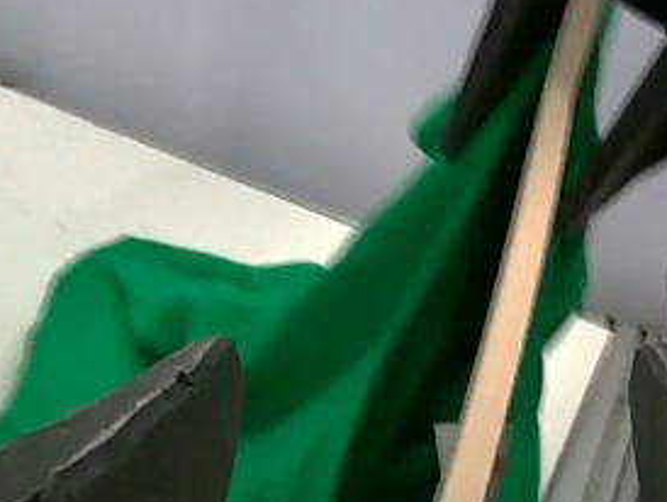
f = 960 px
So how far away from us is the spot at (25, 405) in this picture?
52.9 cm
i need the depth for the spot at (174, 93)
95.7 cm
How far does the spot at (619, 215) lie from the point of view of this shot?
81.3 cm
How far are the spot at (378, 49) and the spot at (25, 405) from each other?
46.0 cm
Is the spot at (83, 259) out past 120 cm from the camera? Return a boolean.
False
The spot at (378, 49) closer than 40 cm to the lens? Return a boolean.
False
